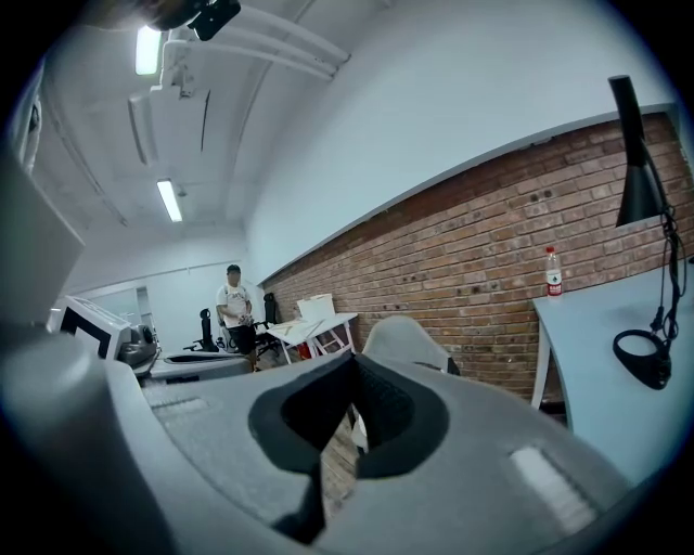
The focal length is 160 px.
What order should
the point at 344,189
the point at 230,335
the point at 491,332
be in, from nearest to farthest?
the point at 491,332
the point at 344,189
the point at 230,335

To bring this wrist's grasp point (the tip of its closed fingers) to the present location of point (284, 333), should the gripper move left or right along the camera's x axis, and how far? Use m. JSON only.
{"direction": "left", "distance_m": 0.540}

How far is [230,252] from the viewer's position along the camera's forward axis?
332.6 centimetres

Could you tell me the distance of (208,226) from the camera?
3080mm

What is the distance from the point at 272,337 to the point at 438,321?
10.183ft

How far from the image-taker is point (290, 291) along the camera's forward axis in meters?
2.428

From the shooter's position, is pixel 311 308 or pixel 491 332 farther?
pixel 311 308

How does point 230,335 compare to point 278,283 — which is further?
point 278,283

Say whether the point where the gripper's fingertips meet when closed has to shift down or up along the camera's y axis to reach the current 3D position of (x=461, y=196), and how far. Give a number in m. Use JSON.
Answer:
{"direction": "up", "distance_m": 0.439}

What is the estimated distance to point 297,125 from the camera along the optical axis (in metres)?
1.308

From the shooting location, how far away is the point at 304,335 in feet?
3.608

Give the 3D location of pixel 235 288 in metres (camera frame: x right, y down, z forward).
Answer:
(-1.582, 0.220, 2.001)

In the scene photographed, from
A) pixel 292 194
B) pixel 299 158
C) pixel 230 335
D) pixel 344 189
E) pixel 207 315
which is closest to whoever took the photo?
pixel 344 189

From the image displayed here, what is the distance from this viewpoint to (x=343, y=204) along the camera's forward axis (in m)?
1.089

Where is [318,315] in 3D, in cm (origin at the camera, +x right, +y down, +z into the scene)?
(-28.6, 39.0, 144.1)

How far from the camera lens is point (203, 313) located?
2.192m

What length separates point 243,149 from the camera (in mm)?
1760

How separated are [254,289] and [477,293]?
13.395 ft

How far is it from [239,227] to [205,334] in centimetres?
258.0

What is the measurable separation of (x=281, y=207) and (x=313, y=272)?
2.922 ft

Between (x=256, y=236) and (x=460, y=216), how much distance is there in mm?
3166

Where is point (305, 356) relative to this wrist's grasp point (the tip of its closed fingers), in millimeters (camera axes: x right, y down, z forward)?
(-594, 1069, 1923)

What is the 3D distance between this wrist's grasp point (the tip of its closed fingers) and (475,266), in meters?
0.882

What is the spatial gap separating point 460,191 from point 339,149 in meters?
0.848

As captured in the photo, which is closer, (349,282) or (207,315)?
(349,282)

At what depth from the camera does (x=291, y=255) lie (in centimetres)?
183.3

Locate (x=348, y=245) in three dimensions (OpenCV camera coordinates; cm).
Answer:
(-1.0, -22.8, 133.5)
